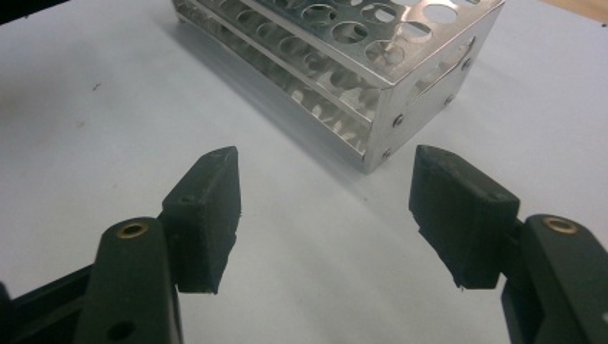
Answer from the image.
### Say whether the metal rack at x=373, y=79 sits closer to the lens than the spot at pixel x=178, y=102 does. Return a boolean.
true

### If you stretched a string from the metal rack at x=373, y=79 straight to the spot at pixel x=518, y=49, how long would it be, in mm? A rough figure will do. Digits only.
199

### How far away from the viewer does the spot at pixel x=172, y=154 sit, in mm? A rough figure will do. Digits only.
214

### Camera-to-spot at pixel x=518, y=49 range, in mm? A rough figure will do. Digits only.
262

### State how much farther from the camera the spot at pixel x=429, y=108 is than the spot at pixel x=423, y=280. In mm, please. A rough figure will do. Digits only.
38

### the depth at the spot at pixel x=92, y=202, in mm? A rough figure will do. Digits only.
194

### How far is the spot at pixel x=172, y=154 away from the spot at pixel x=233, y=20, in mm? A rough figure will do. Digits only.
103

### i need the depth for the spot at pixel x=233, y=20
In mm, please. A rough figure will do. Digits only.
219

